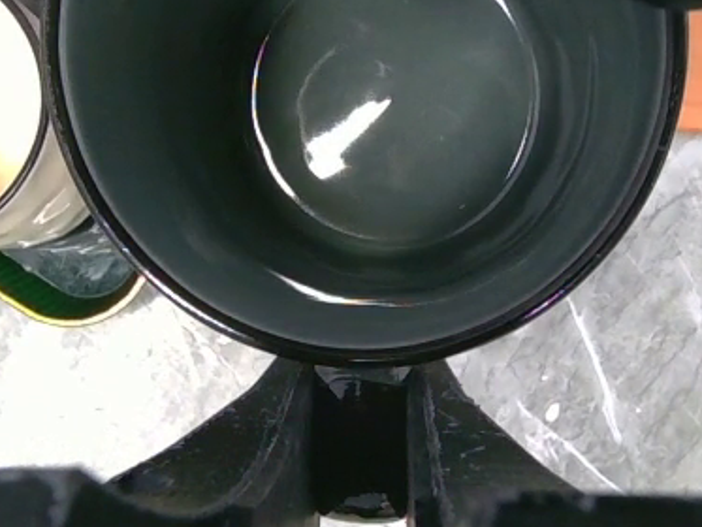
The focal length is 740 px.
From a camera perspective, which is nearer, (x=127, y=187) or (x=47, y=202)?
(x=127, y=187)

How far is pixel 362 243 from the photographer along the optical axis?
0.459 ft

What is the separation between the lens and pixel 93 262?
0.307 m

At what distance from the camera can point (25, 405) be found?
0.310 meters

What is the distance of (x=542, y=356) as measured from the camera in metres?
0.313

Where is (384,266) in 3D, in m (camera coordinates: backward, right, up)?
(-0.134, 0.006, -0.001)

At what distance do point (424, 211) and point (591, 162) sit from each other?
1.33 inches

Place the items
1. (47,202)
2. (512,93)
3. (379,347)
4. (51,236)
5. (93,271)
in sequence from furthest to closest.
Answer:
(93,271)
(51,236)
(47,202)
(512,93)
(379,347)

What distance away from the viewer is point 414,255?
0.136 metres

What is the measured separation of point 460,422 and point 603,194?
4.2cm

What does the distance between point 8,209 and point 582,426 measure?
236mm

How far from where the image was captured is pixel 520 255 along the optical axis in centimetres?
11.8

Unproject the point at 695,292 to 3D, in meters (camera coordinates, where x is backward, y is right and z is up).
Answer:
(-0.314, 0.151, -0.013)

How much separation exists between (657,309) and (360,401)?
0.800ft

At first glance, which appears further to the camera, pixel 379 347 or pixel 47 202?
pixel 47 202

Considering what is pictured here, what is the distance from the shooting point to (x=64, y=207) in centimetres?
26.6

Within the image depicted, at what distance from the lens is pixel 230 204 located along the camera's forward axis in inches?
5.20

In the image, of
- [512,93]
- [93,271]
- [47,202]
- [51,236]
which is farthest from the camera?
[93,271]

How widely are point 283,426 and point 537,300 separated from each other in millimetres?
39

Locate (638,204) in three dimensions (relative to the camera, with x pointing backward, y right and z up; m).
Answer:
(-0.103, 0.042, 0.009)

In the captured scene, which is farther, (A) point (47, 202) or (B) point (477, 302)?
(A) point (47, 202)

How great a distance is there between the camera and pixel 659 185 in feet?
1.029

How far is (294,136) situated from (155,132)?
0.029 metres
